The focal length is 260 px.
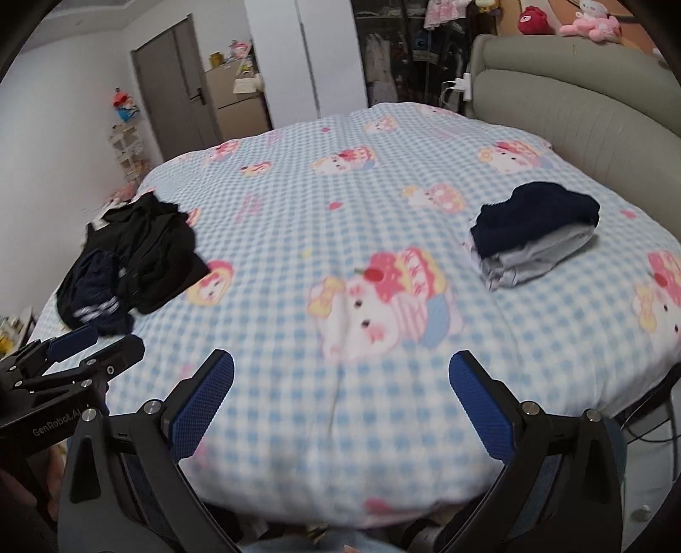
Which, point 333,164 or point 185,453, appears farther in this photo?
point 333,164

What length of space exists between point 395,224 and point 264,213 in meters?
0.33

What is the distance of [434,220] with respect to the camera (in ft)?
1.61

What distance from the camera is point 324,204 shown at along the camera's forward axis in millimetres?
603

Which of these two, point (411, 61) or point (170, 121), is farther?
point (170, 121)

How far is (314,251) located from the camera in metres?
0.49

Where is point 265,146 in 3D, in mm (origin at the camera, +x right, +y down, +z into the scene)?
(-324, -570, 1003)

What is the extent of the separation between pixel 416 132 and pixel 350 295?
2.548ft

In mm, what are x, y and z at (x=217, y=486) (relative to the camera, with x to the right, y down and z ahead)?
(-145, 248, 209)

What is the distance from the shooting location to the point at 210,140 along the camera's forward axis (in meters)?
2.36

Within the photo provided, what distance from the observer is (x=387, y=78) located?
5.403 ft

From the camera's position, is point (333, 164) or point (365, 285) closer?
point (365, 285)

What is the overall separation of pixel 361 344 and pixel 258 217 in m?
0.44

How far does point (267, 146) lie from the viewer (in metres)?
0.99

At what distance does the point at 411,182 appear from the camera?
2.031ft

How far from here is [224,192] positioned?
0.77 metres

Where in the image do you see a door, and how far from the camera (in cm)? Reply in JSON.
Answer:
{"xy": [170, 94], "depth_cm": 190.6}

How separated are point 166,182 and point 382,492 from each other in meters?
1.36
